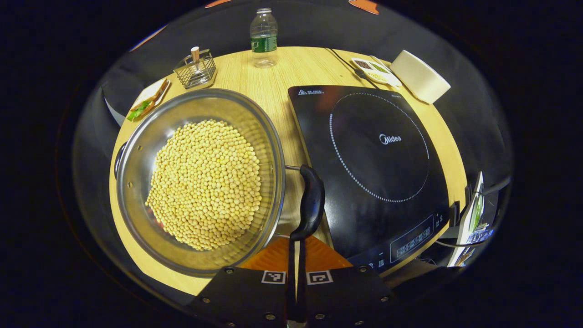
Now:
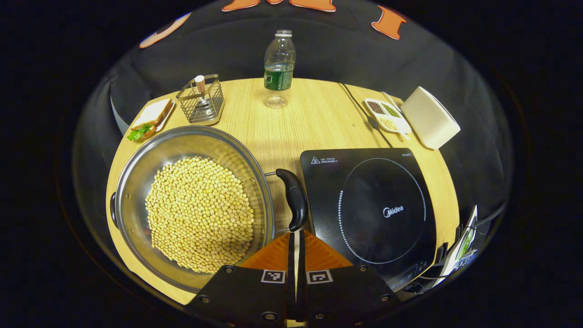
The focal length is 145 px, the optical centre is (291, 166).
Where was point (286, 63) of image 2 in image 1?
[269, 31]
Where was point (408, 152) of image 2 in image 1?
[397, 94]
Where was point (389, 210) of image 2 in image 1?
[385, 137]
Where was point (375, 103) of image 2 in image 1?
[362, 62]
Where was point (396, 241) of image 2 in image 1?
[402, 171]
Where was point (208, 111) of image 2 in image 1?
[203, 79]
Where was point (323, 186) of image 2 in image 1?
[312, 111]
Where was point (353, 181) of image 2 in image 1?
[342, 108]
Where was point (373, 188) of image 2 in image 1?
[364, 116]
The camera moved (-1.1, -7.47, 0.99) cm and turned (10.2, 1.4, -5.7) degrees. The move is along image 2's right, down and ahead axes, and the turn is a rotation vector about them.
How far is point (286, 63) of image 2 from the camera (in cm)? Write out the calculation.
In image 1: (269, 31)
Lens distortion: too large to triangulate
Depth by eye ~ 21.8 cm
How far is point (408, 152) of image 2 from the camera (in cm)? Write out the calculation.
In image 1: (397, 94)
Lens distortion: too large to triangulate
Depth by eye ~ 23.1 cm
